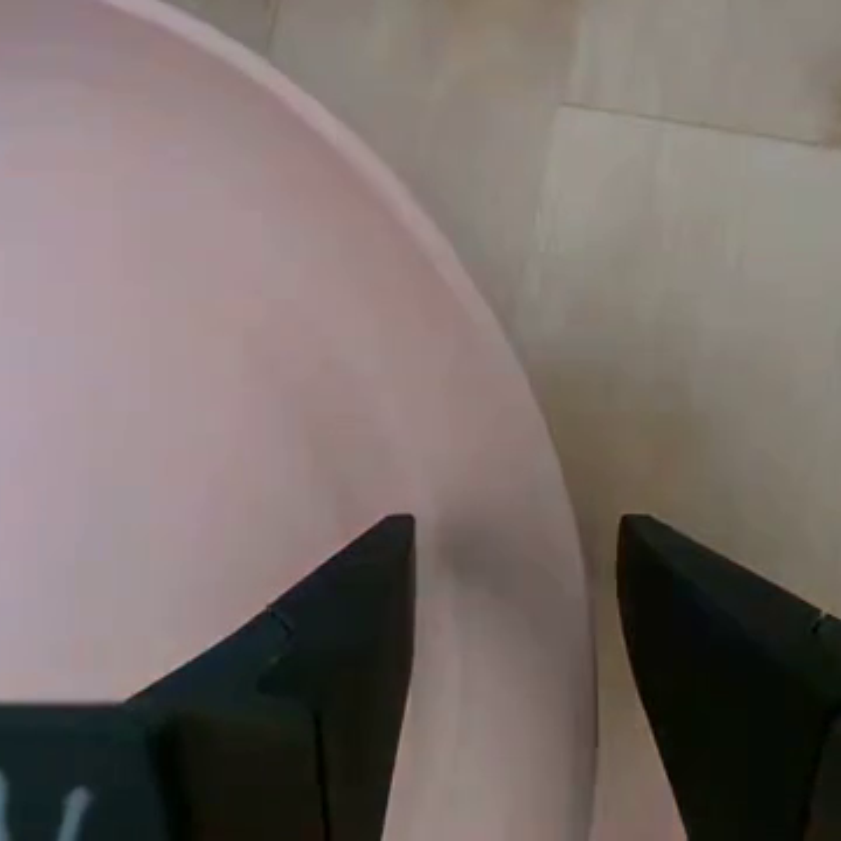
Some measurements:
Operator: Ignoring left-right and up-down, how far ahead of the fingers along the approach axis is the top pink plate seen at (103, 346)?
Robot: 0.9 inches.
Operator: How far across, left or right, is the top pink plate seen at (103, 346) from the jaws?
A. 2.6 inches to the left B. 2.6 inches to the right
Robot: A
